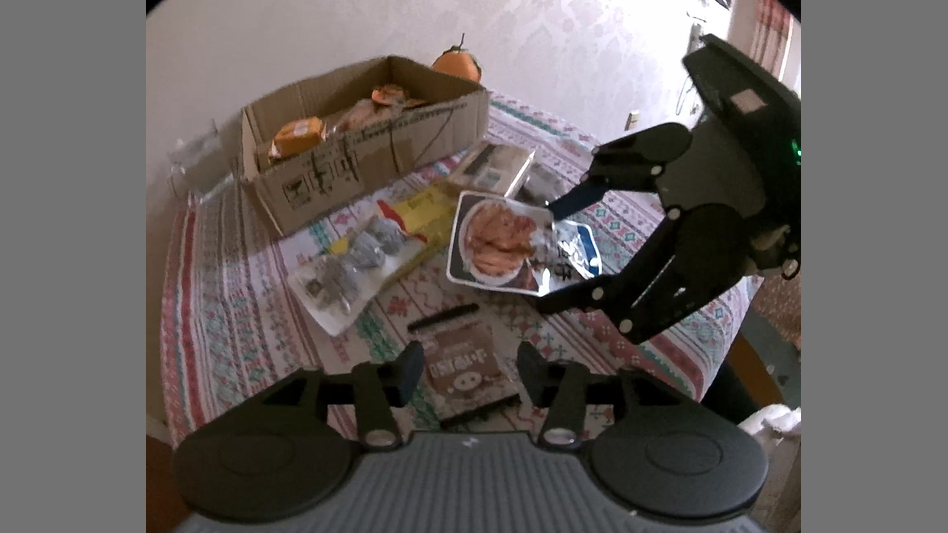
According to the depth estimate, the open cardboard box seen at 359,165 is 9.7 inches from the camera.
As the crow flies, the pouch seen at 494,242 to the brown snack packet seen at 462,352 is 3.0 inches.
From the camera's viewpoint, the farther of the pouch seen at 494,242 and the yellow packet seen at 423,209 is the yellow packet.
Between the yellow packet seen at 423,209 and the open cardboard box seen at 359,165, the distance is 2.9 inches.
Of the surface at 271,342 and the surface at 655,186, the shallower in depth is the surface at 655,186.
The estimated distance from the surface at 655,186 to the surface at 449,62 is 15.9 inches.
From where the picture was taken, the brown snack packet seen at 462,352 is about 7.2 inches away.
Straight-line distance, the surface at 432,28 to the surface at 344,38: 6.3 inches.
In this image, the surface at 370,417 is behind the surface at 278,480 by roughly 1.1 inches.
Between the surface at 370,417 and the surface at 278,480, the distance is 1.2 inches.
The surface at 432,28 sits 15.7 inches from the camera.
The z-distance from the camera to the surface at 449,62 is 15.7 inches.
